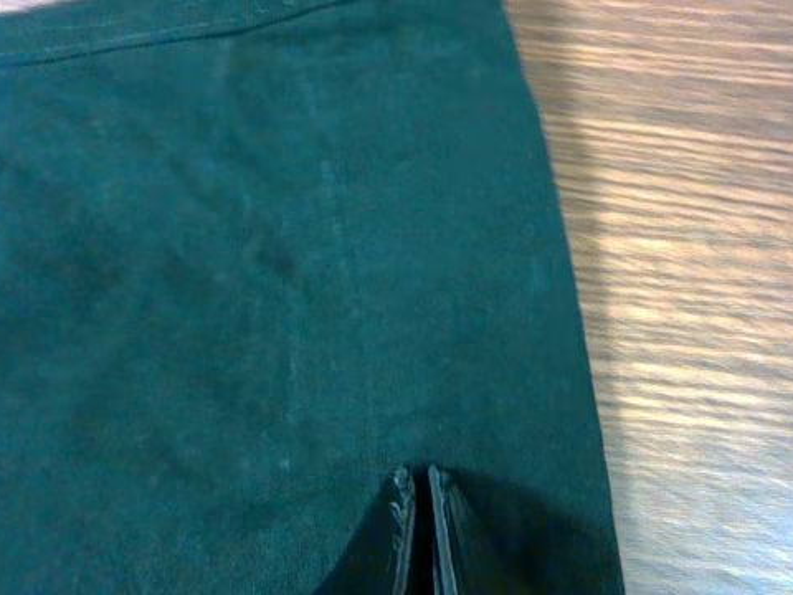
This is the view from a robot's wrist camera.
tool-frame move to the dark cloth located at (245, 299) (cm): left 4; up 2; forward 3
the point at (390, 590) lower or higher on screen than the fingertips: lower
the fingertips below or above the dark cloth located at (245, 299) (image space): below
